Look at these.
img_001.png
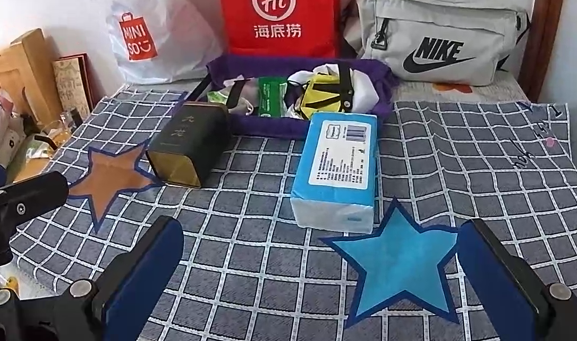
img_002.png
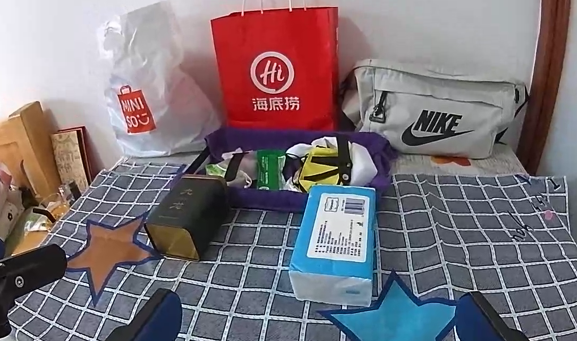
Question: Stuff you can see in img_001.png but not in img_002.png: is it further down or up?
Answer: down

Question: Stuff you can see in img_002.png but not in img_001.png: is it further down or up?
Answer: up

